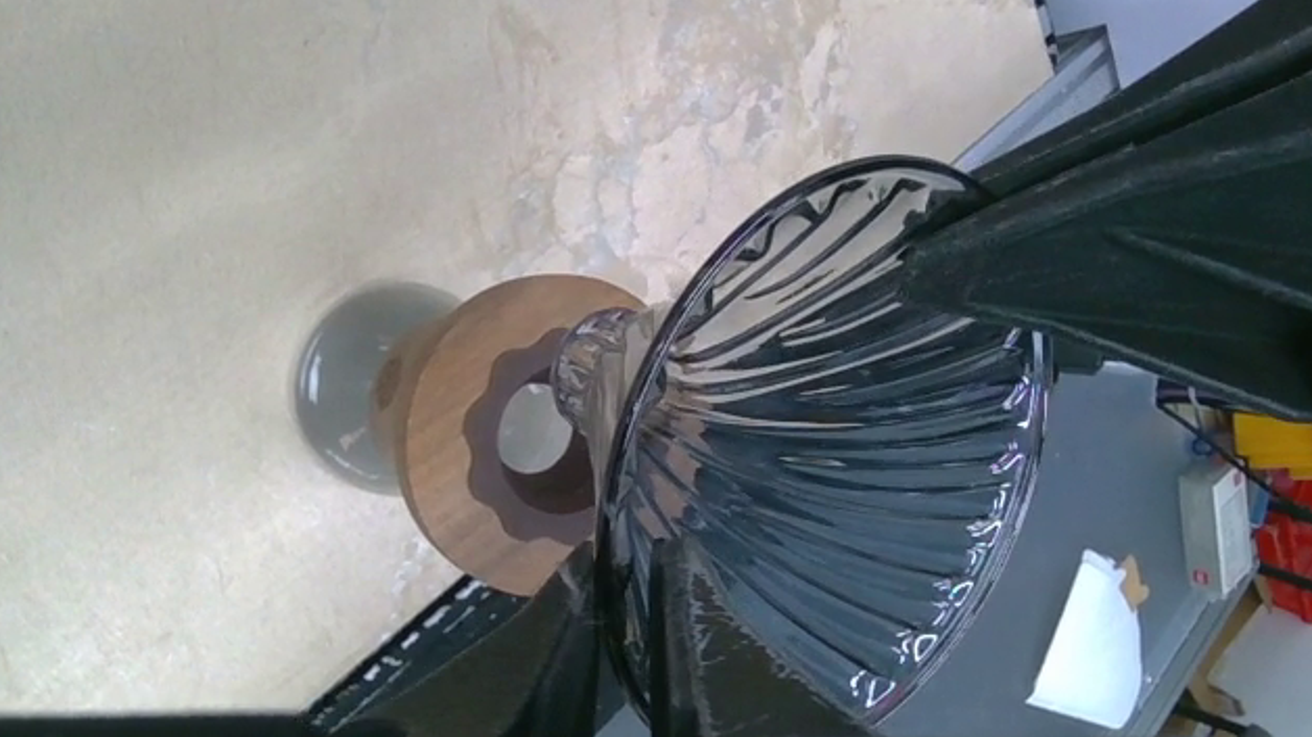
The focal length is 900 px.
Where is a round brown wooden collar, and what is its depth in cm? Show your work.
Pixel: (466, 439)
Edge pixels: (457, 566), (525, 277)
Size in pixels = √((525 - 457)² + (566 - 277)²) = 297 px
Physical size ≈ 8.6 cm
Depth = focal length · physical size / size in pixels = 900 · 8.6 / 297 = 26.1 cm
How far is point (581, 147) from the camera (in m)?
0.429
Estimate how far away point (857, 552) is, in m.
0.184
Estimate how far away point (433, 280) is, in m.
0.393
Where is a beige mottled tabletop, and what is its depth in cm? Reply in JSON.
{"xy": [101, 147], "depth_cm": 31.5}
